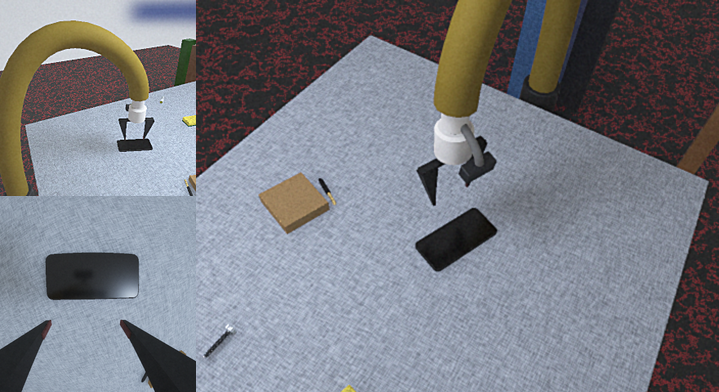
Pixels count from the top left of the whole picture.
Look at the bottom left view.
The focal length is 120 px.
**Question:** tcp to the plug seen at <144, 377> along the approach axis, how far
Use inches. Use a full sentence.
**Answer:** Looking down the gripper's axis, the fingertips are behind the plug seen at <144, 377> by 2in.

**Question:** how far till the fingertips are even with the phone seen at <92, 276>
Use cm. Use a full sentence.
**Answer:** Only counting the approach direction, the phone seen at <92, 276> is forward of the fingertip plane by 7cm.

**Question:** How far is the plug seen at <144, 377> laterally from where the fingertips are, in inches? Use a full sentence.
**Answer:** For the fingers to line up with the plug seen at <144, 377>, the hand should shift 6in right.

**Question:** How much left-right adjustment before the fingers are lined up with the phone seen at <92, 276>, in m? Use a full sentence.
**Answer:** Relative to the jaws, the side-to-side position of the phone seen at <92, 276> is 0.01m right.

